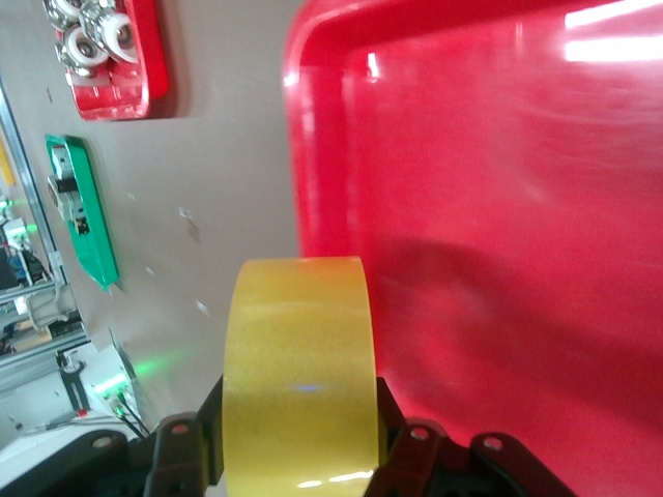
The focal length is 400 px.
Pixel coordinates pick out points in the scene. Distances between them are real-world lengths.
Euclidean pixel x=402, y=343–pixel x=591, y=175: 5.9 in
camera range to pixel x=46, y=426: 39.7 in
pixel x=465, y=251 distance from viewpoint: 8.1 in
pixel x=598, y=472 vs pixel x=644, y=195 farther: Pixel x=598, y=472
more distant of pixel x=591, y=175 / pixel x=527, y=338: Pixel x=527, y=338
line length pixel x=527, y=338 to pixel x=465, y=251: 2.0 in
point-to-point distance pixel x=598, y=472–pixel x=644, y=195: 5.2 in
depth reading for pixel x=402, y=343: 10.3 in
